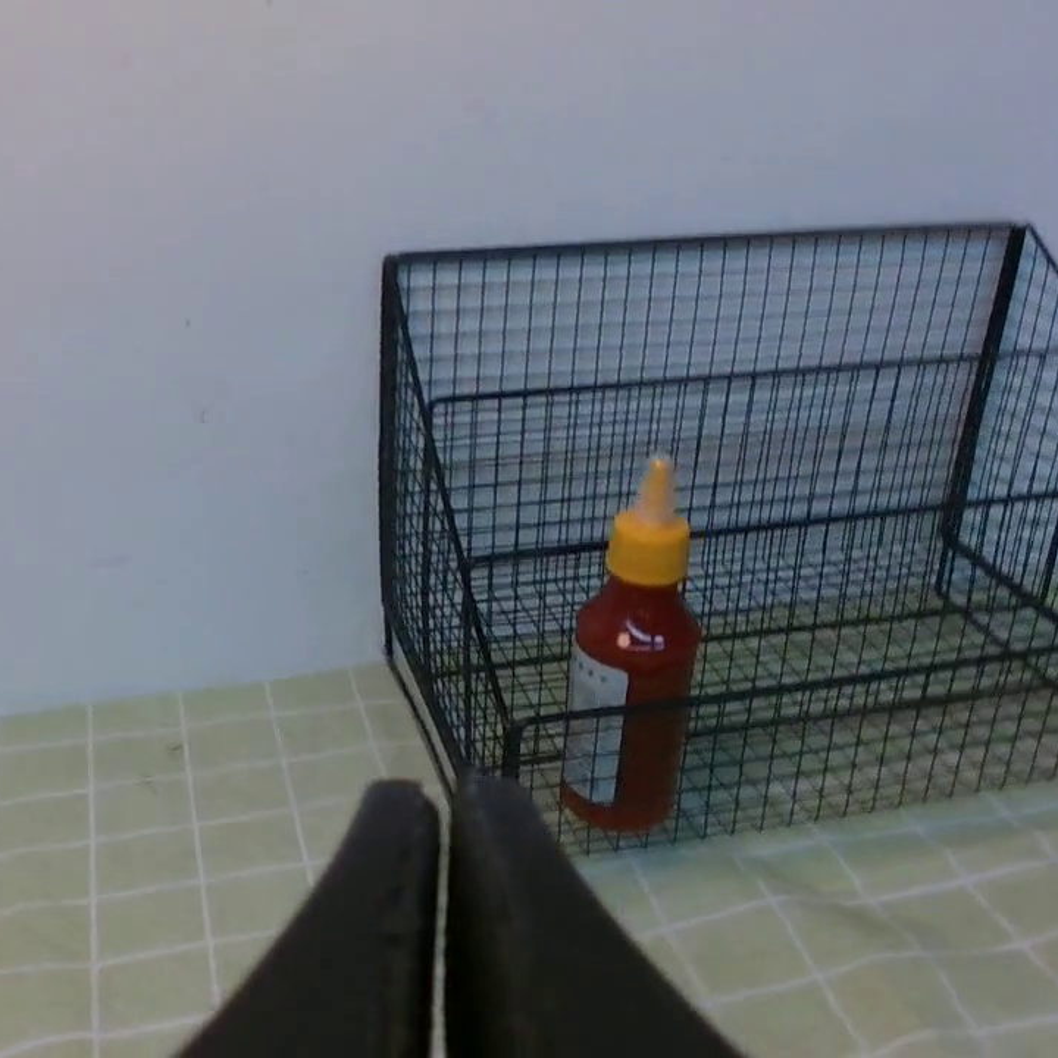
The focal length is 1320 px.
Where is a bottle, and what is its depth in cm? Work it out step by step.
Position in the image: (639, 634)
Edges: (575, 633), (697, 652)
Size in the image = √((697 − 575)² + (652 − 633)²) = 123 px
Real size ≈ 4.9 cm
Distance = focal length × real size / size in the image = 1320 × 4.9 / 123 = 52.6 cm
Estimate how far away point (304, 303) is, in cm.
63.7
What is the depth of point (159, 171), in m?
0.59
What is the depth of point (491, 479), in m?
0.71
